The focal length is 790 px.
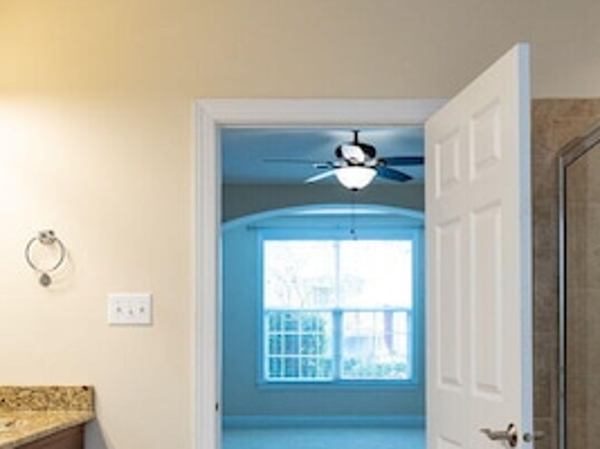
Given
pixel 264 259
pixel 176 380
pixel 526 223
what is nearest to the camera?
pixel 526 223

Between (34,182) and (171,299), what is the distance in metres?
0.68

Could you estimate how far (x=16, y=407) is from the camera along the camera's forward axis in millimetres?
2936

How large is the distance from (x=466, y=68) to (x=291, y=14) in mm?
693

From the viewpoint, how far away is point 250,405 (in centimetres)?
960

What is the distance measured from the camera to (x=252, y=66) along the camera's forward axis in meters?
3.11

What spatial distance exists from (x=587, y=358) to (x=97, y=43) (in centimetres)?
215

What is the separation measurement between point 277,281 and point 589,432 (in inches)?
285

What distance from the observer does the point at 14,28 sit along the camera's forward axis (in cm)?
315

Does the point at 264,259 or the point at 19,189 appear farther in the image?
the point at 264,259

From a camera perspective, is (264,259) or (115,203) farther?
(264,259)

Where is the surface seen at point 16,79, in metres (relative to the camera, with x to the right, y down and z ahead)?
(-1.07, -0.53, 3.13)

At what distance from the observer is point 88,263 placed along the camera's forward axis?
302cm

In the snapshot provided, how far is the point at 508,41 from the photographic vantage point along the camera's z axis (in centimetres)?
310

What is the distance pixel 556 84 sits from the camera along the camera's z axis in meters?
3.07

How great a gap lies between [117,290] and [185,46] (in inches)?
37.7

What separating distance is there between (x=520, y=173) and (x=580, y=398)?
1016 mm

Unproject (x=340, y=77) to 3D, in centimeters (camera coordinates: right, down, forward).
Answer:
(16, -54, 309)

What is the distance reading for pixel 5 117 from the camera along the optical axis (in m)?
3.11

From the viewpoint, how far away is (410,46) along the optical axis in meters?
3.11

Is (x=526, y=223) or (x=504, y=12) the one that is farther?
(x=504, y=12)

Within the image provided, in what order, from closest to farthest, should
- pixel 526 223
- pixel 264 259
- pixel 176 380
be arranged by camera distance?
pixel 526 223
pixel 176 380
pixel 264 259

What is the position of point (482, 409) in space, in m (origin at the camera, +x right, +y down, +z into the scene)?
(0.56, 0.57, 2.33)
